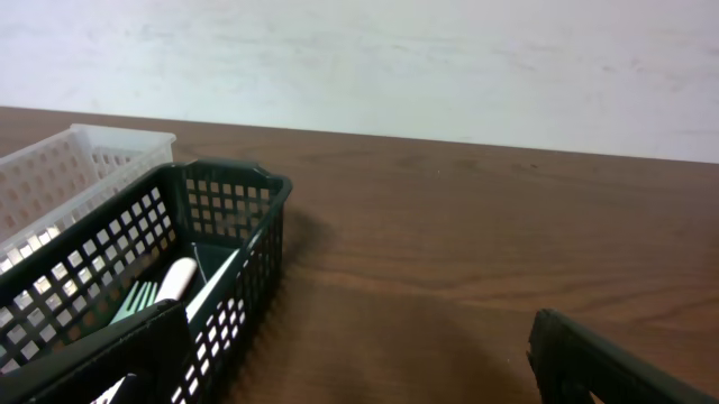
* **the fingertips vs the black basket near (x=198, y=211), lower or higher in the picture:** lower
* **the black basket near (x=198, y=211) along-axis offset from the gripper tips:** 23.8 cm
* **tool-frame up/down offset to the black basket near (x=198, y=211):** 8.2 cm down
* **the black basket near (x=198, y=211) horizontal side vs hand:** left
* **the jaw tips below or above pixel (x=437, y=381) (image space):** above
